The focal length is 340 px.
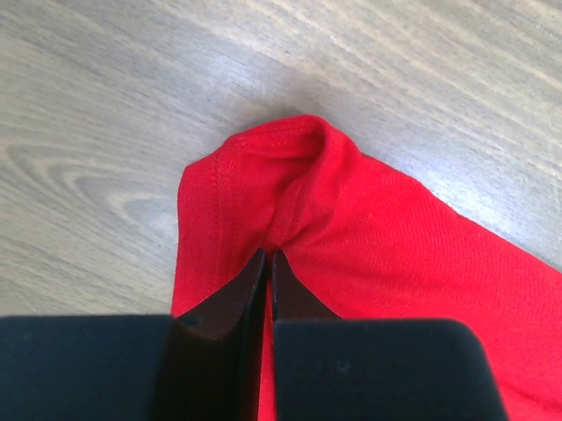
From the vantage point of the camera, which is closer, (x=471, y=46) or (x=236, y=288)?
(x=236, y=288)

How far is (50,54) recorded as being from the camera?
0.428 ft

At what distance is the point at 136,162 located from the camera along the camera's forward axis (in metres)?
0.142

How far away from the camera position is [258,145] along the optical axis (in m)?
0.137

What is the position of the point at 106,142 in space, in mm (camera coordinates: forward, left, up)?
(139, 72, 29)

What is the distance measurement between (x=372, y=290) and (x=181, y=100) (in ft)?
0.377

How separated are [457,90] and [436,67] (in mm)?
13

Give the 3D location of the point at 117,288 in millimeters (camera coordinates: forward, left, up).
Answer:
(156, 76, -33)

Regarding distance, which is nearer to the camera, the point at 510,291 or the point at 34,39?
the point at 34,39

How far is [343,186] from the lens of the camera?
0.140m

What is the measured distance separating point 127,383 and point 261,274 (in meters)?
0.085

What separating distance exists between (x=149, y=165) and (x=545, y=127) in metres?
0.166

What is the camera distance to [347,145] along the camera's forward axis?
5.36 inches

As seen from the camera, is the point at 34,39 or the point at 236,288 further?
the point at 34,39

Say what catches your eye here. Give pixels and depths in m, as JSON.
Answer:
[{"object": "red t-shirt", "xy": [386, 238], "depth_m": 0.146}]

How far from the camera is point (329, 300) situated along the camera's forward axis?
0.156 meters

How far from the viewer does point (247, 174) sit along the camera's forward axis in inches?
5.51

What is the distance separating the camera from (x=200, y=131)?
0.139 meters
